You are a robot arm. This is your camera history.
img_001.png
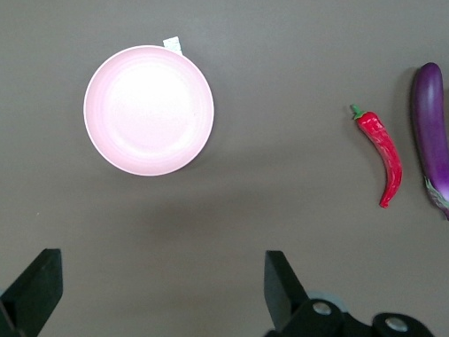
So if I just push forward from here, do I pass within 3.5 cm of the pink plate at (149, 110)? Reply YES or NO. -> NO
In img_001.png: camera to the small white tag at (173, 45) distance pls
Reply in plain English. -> Roughly 53.4 cm from the viewpoint.
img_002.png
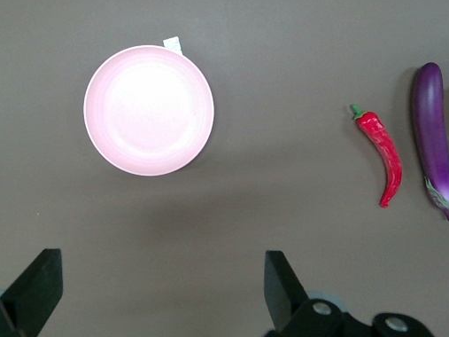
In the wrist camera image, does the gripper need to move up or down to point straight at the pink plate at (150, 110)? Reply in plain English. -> Shift up, then it points at the pink plate at (150, 110).
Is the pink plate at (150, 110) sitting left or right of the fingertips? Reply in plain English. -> Going by the photo, left.
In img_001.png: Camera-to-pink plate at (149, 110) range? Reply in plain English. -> Estimated at 53.9 cm.
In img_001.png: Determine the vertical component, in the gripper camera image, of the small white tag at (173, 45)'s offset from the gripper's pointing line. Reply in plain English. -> It's 15.7 cm up.
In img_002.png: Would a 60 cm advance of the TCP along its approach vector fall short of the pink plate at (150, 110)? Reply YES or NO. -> NO
